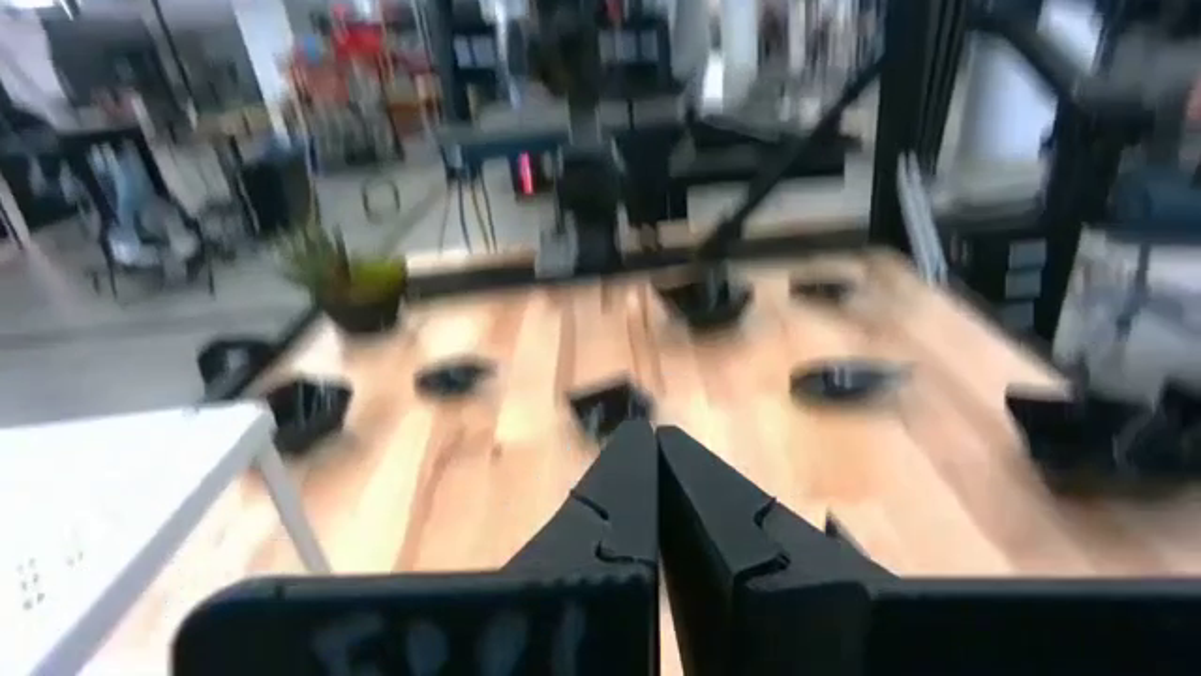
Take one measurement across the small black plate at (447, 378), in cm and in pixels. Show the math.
Actual size ≈ 6.6 cm
Edges: (415, 386), (494, 370)
Size in pixels = √((494 − 415)² + (386 − 370)²) = 81 px
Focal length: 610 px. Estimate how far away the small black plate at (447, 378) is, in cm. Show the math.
Depth = focal length × actual size ÷ size in pixels = 610 × 6.6 ÷ 81 = 49.7 cm
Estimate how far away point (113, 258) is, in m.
3.235
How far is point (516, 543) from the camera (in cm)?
34.3
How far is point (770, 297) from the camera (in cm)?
53.2
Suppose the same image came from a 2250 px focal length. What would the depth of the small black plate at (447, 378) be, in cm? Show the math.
Depth = focal length × actual size ÷ size in pixels = 2250 × 6.6 ÷ 81 = 183.3 cm
